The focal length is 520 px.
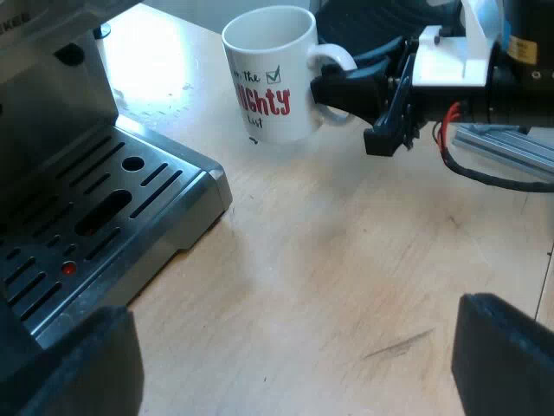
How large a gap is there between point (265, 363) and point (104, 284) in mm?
135

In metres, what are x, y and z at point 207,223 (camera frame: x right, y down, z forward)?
(-0.069, 0.002, 0.474)

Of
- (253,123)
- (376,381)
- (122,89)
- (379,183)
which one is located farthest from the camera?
(122,89)

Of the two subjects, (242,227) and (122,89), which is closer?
(242,227)

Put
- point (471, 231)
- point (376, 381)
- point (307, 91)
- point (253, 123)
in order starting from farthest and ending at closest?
point (471, 231) → point (253, 123) → point (307, 91) → point (376, 381)

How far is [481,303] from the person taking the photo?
10.9cm

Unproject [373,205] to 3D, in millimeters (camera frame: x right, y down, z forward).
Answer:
(91, -16, 533)

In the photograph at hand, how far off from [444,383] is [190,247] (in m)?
0.242

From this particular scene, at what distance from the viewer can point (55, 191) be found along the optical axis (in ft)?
1.421

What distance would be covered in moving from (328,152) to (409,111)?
20.4 cm

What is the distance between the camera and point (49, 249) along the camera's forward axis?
0.395 metres

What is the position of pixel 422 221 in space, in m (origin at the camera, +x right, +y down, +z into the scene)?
(0.138, 0.000, 0.524)

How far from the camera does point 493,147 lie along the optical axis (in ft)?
1.915

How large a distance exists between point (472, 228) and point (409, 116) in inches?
7.49

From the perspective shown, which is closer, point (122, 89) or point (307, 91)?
point (307, 91)

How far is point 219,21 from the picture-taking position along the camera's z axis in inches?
58.61

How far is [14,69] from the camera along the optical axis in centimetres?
25.2

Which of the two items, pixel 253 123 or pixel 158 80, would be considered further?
pixel 158 80

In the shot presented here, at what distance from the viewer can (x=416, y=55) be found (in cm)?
38.2

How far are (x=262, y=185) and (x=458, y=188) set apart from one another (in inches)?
8.21

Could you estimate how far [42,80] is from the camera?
40.7 centimetres

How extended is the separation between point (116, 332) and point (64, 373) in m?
0.018

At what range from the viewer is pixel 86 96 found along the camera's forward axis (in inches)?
18.02
